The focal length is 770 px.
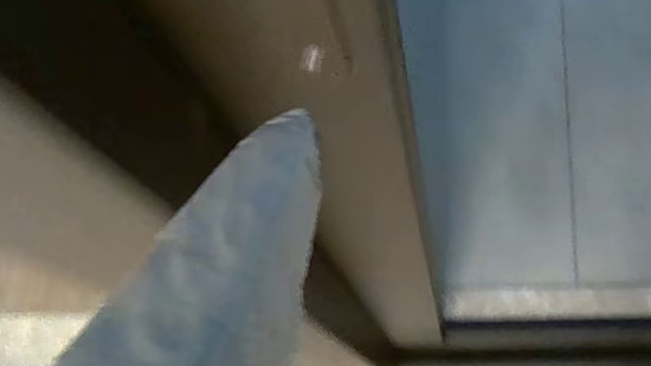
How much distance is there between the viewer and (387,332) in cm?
97.6

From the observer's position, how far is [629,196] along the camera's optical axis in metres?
1.187

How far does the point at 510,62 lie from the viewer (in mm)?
1284

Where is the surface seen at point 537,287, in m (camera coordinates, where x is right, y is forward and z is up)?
(0.334, 1.176, -0.164)

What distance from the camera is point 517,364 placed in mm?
1119

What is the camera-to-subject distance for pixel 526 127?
1249 mm

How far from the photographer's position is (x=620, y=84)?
1240mm

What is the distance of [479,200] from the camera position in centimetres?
122.9

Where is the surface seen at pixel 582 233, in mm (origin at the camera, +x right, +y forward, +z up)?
(413, 1184, -81)

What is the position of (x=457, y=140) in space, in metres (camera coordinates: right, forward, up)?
(0.220, 1.262, 0.073)

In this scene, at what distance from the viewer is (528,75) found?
127.2 centimetres

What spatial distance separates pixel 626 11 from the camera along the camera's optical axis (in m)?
1.274
